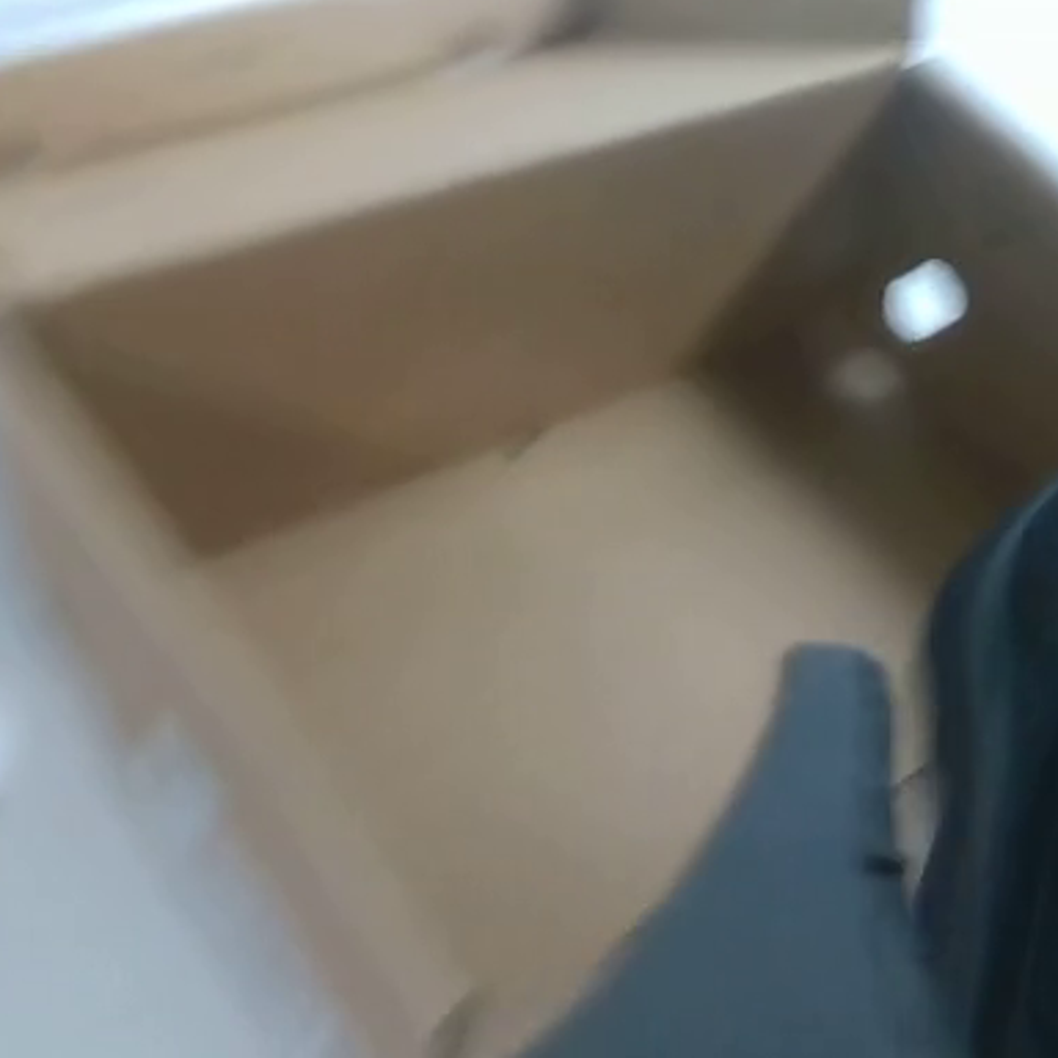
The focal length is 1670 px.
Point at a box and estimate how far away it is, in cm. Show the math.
Pixel: (527, 340)
Edge pixels: (81, 650), (932, 64)
Size in the image = √((932 - 81)² + (650 - 64)²) = 1033 px
True size ≈ 31.6 cm
Distance from the camera = focal length × true size / size in the image = 1670 × 31.6 / 1033 = 51.1 cm
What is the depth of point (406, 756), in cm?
47.6
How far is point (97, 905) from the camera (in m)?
0.43
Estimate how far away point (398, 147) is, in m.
0.50
